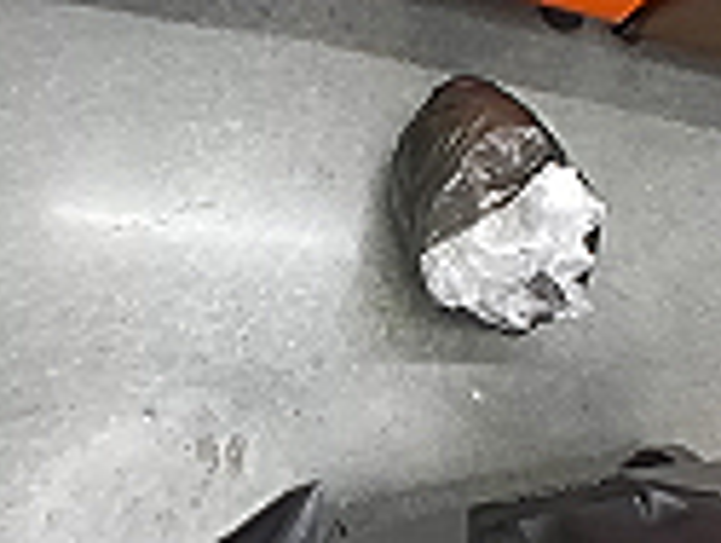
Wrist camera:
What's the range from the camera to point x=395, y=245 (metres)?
approx. 0.875 metres
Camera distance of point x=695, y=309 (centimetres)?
approx. 102.1 centimetres
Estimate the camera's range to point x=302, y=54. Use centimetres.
approx. 91.2 centimetres
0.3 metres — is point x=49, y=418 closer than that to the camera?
no
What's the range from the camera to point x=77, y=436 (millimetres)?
approx. 699 millimetres
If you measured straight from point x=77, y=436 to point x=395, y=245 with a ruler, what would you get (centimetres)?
approx. 52.2 centimetres
